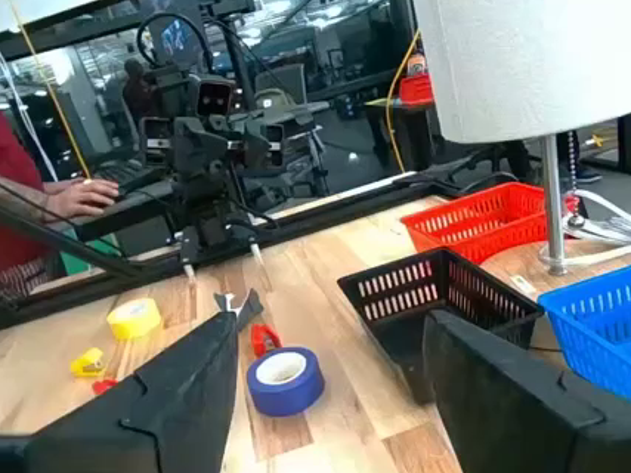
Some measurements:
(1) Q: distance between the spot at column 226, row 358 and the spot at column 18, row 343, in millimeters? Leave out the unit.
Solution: 685
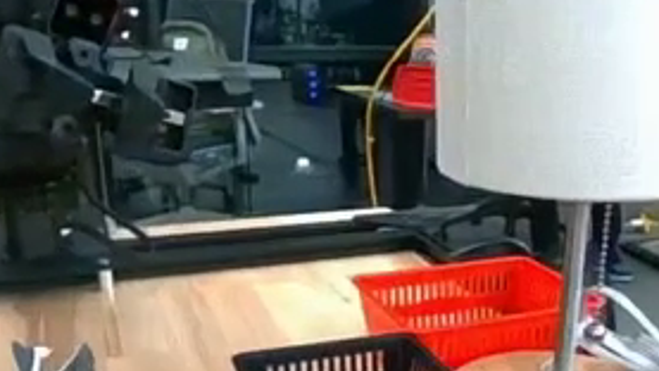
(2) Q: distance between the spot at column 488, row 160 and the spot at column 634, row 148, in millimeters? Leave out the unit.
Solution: 63
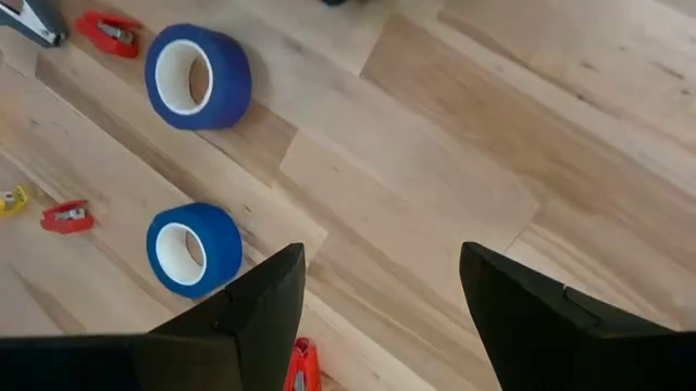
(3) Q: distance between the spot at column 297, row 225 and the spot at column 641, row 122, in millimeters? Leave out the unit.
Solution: 185
